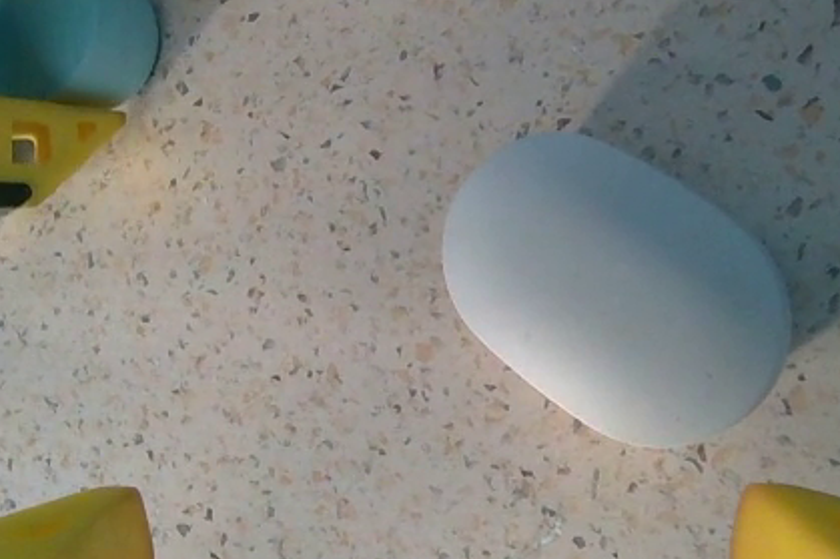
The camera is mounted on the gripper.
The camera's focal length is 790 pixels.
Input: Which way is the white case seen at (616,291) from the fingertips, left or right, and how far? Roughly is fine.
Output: right: 3 centimeters
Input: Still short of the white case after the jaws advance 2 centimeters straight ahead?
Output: yes
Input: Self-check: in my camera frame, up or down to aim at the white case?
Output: up
